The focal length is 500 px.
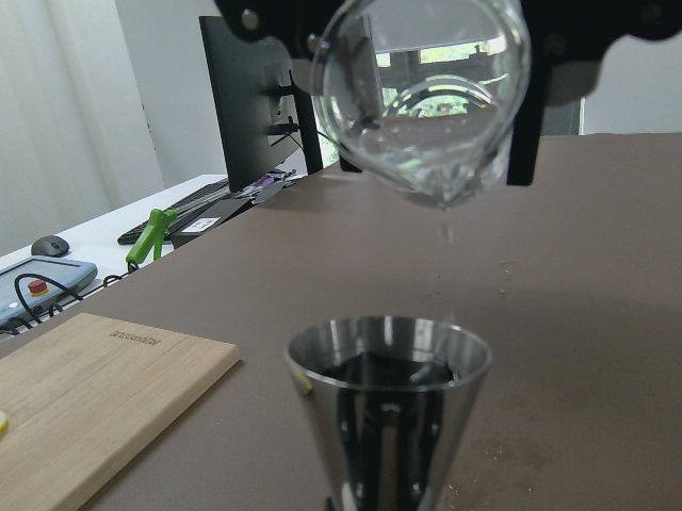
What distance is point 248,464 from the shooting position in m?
0.362

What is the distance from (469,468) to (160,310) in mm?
422

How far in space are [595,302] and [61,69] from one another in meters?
2.548

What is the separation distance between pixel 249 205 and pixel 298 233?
402mm

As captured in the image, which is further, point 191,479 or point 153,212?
point 153,212

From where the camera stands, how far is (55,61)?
89.41 inches

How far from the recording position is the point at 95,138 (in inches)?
94.39

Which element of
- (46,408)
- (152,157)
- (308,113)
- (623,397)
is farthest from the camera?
(152,157)

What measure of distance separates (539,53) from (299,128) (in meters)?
1.104

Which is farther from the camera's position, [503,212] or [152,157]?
[152,157]

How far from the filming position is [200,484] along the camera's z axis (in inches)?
13.81

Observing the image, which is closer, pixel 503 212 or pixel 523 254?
pixel 523 254

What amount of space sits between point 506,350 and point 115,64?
7.490 ft

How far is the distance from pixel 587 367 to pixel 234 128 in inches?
29.76

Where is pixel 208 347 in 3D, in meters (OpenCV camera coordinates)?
(-0.130, 0.087, 0.483)

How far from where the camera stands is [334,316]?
54.4 cm

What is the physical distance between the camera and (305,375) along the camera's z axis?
0.100 metres

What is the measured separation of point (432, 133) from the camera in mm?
116

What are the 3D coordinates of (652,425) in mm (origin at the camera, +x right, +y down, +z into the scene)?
(219, 118, 347)

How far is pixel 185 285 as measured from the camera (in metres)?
0.668

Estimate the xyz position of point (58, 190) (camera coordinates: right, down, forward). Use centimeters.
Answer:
(-145.2, -35.1, 253.3)

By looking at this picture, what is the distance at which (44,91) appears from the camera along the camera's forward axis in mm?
2282

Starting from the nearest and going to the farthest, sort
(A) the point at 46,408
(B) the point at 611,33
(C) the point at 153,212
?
(B) the point at 611,33 → (A) the point at 46,408 → (C) the point at 153,212
